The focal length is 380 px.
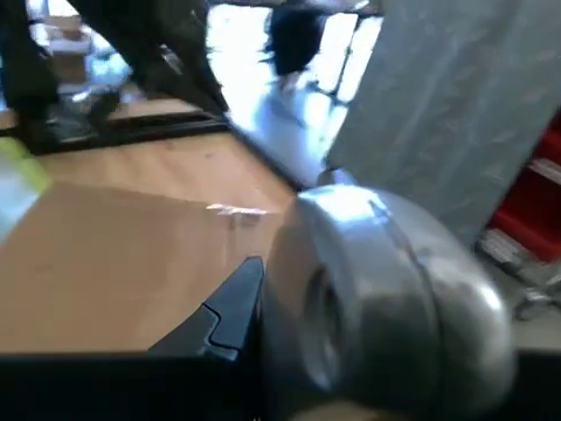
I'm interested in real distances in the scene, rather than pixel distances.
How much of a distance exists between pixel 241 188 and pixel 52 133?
1.098 ft

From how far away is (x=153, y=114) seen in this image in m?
0.780

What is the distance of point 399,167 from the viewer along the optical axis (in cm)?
188.0

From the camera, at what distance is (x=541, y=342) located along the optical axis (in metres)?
1.570

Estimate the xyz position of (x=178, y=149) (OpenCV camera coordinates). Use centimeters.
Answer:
(-19.7, -11.8, 71.2)

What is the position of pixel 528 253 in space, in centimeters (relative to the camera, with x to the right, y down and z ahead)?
(100.8, 17.4, 158.2)

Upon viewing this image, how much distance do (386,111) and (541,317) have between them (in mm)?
1146

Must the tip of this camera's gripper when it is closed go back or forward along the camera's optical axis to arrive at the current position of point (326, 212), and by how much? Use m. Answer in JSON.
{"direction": "back", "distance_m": 0.037}

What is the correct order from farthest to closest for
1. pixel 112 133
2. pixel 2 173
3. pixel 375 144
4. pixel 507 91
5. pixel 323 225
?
pixel 375 144, pixel 507 91, pixel 112 133, pixel 2 173, pixel 323 225

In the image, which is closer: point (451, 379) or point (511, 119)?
point (451, 379)

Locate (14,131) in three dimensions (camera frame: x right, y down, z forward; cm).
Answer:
(-43.7, -13.0, 59.0)

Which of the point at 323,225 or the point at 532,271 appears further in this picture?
the point at 532,271

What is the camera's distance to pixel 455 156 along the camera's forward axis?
64.88 inches

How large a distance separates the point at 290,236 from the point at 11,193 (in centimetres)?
55.7

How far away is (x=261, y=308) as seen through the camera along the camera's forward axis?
83 millimetres

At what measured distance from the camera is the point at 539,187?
4.992ft

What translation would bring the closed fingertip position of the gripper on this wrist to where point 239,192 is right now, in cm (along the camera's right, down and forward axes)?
(-7.7, -5.0, 53.7)

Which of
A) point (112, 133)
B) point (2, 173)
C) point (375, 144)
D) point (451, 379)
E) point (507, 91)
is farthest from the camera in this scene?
point (375, 144)

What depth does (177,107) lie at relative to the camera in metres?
0.828

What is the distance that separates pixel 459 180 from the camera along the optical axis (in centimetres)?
164.9

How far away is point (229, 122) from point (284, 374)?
31.52 inches

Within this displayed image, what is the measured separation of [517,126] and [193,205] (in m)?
1.367

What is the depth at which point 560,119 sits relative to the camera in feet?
4.601

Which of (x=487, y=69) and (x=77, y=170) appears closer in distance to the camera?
(x=77, y=170)

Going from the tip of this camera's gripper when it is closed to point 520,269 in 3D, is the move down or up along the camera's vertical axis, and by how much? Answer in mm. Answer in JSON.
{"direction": "down", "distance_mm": 232}

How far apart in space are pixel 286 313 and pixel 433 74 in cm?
183.3

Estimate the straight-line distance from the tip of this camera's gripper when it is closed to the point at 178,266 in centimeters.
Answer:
37.7
